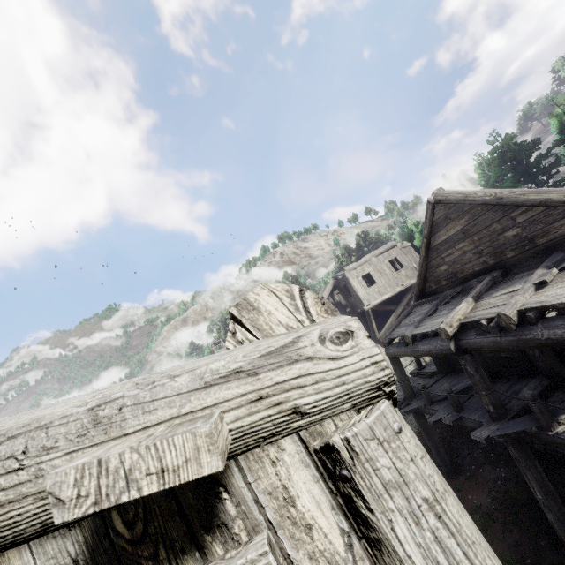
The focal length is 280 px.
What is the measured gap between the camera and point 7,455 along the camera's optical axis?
0.93m

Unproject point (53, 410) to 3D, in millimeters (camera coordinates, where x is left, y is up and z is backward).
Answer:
(847, -475, -1045)

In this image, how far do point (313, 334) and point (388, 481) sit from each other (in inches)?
21.5

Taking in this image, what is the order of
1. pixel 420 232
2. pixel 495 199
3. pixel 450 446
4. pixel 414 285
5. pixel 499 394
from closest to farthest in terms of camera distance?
1. pixel 495 199
2. pixel 499 394
3. pixel 450 446
4. pixel 414 285
5. pixel 420 232

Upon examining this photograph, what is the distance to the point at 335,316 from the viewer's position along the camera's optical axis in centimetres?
132

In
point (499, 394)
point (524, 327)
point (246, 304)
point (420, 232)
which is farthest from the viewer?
point (420, 232)

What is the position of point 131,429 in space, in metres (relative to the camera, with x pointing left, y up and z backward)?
(0.51, -0.50, -0.96)

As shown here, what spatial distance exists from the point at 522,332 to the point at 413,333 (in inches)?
158

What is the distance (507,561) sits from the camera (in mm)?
7445

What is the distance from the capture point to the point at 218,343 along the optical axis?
73.7 metres

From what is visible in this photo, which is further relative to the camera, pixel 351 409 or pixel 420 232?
pixel 420 232

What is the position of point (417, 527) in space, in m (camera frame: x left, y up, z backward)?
(-0.43, -0.79, -0.91)

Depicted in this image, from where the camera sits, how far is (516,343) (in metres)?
6.04

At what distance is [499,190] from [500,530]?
9.57 metres

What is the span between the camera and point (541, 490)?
6.84 metres

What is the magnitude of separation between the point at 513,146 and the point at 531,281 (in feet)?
93.7

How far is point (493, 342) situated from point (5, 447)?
817cm

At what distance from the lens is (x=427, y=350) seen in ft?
29.5

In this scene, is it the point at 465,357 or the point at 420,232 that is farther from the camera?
the point at 420,232

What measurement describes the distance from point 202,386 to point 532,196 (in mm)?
8723

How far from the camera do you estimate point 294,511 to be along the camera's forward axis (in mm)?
973

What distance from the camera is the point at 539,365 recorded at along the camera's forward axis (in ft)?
25.1

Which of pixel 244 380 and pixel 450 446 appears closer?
pixel 244 380
